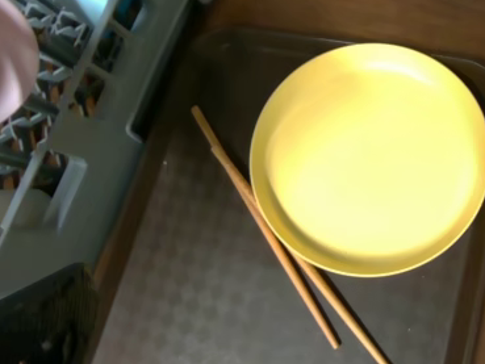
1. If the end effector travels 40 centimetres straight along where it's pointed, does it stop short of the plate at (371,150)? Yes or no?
No.
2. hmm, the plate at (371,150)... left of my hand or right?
Right.
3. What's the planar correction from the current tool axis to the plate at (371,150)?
Right by 5.6 centimetres, down by 7.7 centimetres.
